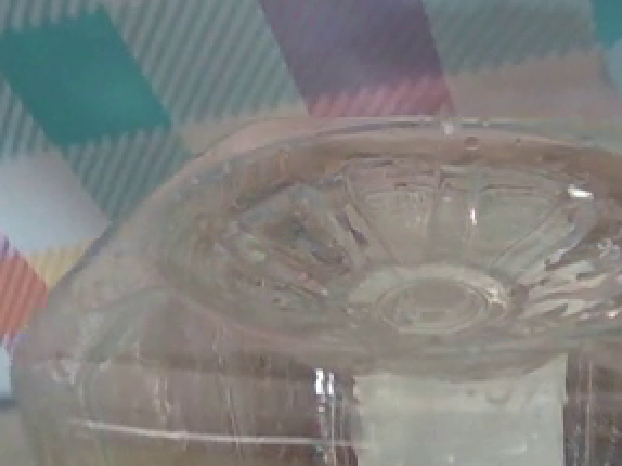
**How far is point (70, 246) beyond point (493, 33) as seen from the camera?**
roughly 18.5 cm

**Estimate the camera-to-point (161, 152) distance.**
roughly 56.7 cm

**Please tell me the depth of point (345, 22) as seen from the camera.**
roughly 47.3 cm

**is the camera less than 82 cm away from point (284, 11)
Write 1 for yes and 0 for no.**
1

